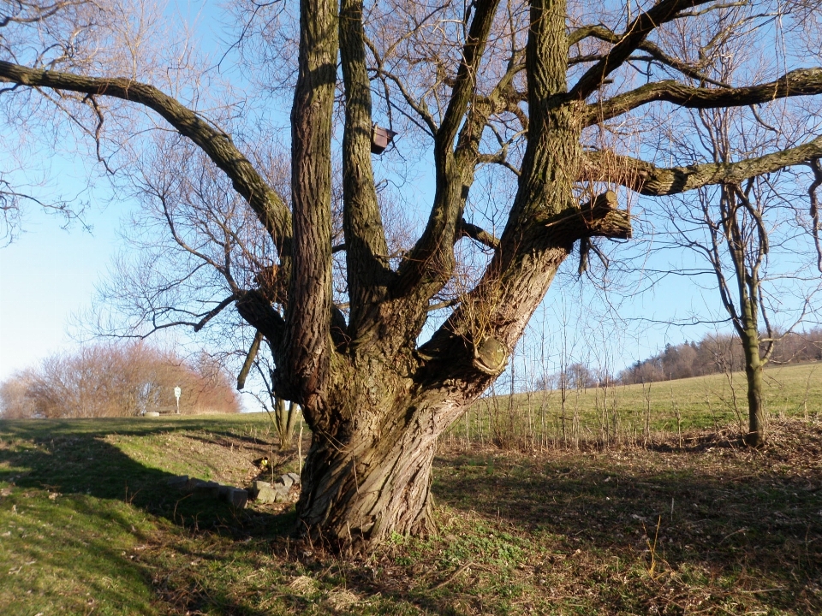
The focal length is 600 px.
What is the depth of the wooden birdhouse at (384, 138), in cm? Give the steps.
Edge pixels: (377, 124), (377, 154)
Physical span ≈ 34.4 cm
Span in the image = 154 − 124 = 30 px
Depth = focal length × physical span / span in the image = 600 × 34.4 / 30 = 688.0 cm
